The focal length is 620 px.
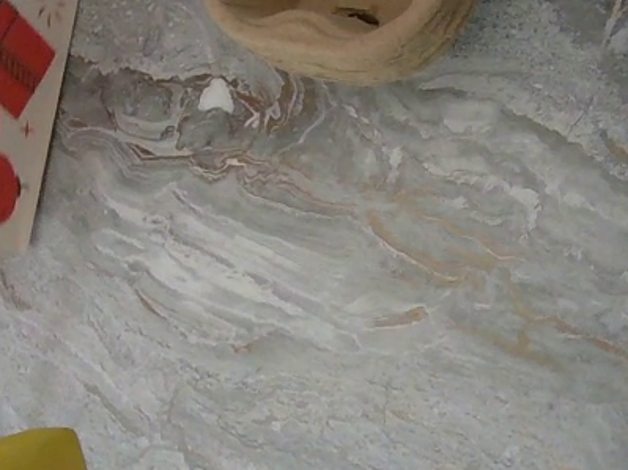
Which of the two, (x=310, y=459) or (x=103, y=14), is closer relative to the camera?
(x=310, y=459)

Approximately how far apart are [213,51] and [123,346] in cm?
16.1

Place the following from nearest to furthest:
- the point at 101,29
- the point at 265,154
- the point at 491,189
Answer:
the point at 491,189 → the point at 265,154 → the point at 101,29

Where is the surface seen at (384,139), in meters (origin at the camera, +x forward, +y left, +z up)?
(0.277, -0.032, 0.044)

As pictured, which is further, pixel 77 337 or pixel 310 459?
pixel 77 337

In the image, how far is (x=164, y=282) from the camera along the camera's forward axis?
0.326 m

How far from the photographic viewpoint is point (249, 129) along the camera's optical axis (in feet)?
1.019

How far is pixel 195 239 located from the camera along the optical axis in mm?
319

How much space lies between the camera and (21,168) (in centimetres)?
35.7

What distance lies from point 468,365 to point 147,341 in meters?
0.167

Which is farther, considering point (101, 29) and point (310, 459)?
point (101, 29)

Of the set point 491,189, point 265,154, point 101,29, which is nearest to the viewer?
point 491,189

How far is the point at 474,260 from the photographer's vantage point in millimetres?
254

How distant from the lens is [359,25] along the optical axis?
23.6 centimetres

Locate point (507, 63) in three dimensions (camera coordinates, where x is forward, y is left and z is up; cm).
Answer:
(25.4, -8.3, 7.4)

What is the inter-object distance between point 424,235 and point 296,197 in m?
0.066

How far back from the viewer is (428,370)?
259mm

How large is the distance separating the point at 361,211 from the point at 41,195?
200 mm

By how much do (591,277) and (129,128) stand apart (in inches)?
9.80

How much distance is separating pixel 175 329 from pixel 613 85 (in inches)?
9.21

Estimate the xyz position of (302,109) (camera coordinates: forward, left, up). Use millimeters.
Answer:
(298, 5, 61)

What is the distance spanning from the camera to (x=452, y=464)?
0.251 m

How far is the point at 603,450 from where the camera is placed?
0.738ft
